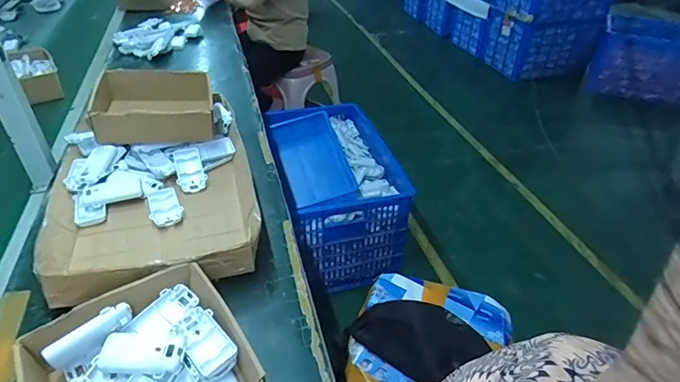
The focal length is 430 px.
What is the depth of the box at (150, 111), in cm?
87.1
